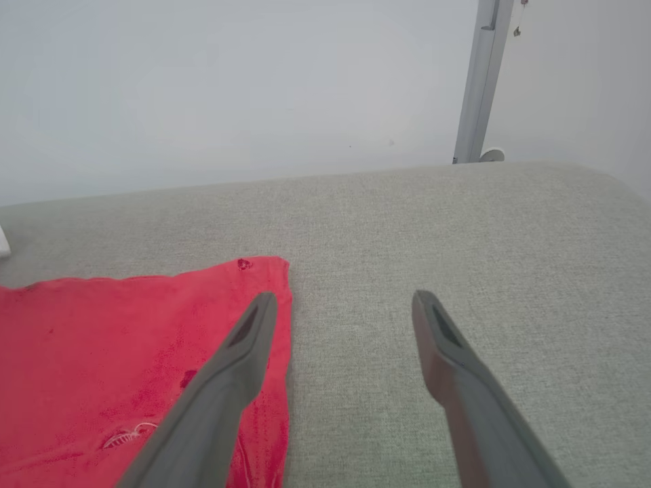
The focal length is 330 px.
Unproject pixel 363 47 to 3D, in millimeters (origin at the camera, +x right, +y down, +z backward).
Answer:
(50, -257, -433)

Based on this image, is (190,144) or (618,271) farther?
(190,144)

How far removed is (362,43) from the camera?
1.409 ft

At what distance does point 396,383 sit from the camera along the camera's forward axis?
0.192m

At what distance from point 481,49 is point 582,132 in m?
0.271

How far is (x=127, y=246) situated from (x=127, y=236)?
0.017 metres

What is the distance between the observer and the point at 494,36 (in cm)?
47.2

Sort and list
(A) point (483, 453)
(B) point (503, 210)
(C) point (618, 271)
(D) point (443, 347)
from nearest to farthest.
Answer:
(A) point (483, 453) < (D) point (443, 347) < (C) point (618, 271) < (B) point (503, 210)

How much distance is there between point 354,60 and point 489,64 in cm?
22.2

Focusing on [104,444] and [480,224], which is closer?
[104,444]

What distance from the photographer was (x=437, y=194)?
324mm

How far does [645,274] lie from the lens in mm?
230

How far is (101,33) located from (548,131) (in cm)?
69.7

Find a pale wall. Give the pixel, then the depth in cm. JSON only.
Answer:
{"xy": [175, 87], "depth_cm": 45.7}

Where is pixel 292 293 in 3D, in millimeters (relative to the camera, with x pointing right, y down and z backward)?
(-23, 37, -246)

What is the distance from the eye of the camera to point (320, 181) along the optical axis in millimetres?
370

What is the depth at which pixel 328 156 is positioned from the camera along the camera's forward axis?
1.736 ft

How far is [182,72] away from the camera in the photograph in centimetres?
44.5

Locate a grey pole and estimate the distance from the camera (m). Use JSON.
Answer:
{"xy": [479, 82], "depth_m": 0.509}
